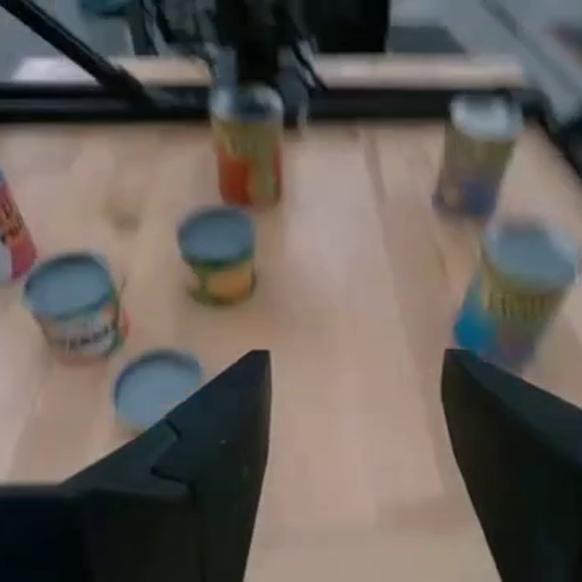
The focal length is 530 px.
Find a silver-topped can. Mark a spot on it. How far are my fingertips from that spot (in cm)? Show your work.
Where the fingertips would meet: pixel (367, 379), depth ≈ 10.9 cm
Silver-topped can: pixel (485, 128), depth ≈ 47.4 cm
Ahead = object depth − fingertip depth = 47.4 − 10.9 = 36.5 cm
Right of the fingertips ≈ 14.3 cm
Down from the fingertips ≈ -16.5 cm
Total distance = √(ahead² + right² + down²) = √(36.5² + 14.3² + (-16.5)²) = 42.5 cm
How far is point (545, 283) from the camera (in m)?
0.338
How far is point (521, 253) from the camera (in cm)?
35.8
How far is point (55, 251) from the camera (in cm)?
48.2
